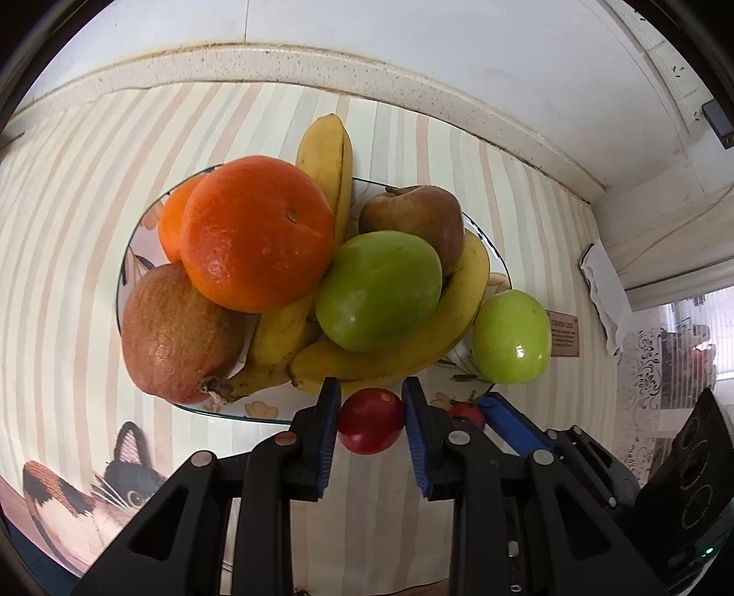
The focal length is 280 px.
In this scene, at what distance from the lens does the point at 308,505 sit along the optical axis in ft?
0.51

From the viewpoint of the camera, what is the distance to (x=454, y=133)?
0.849ft

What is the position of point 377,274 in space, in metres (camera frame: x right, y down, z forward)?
(0.003, -0.015, 0.112)

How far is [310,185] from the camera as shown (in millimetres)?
101

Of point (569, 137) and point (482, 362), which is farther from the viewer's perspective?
point (569, 137)

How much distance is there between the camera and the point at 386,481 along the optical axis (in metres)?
0.18

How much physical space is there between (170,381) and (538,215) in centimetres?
37.6

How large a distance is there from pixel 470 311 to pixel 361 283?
92mm

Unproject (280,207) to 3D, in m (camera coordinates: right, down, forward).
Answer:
(-0.030, -0.035, 0.088)

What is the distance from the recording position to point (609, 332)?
28.2 cm

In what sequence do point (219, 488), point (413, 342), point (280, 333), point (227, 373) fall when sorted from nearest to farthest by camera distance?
point (219, 488)
point (227, 373)
point (280, 333)
point (413, 342)

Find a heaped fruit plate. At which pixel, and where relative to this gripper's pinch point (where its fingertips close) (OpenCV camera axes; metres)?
(137, 239), offset (-0.146, -0.081, -0.002)

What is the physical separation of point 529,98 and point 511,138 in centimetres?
6.5

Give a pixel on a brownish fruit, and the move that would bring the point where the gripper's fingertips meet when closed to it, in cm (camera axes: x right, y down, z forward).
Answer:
[179, 334], offset (-7.6, -2.6, -3.6)

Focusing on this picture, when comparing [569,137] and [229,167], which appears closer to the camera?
[229,167]

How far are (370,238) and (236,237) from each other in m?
0.06

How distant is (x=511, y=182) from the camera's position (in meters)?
0.28

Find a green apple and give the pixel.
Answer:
(380, 288)

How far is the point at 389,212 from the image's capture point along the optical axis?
0.478ft

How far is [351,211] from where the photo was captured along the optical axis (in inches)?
7.09

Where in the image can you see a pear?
(413, 220)
